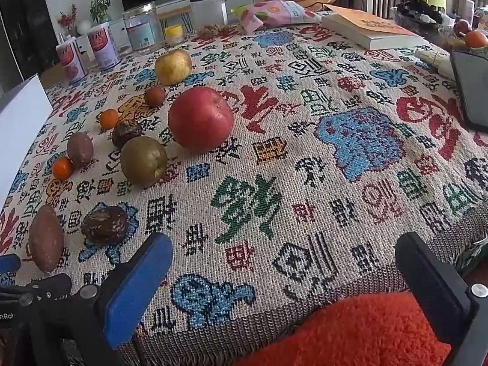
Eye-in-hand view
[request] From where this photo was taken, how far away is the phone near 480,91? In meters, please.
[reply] 0.285 m
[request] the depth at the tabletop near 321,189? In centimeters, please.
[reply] 22.4 cm
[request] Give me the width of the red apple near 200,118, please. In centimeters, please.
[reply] 6.4 cm
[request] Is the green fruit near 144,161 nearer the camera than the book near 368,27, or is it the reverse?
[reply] The green fruit
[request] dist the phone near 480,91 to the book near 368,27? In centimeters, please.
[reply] 25.5 cm
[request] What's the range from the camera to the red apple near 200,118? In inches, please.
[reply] 9.2 in
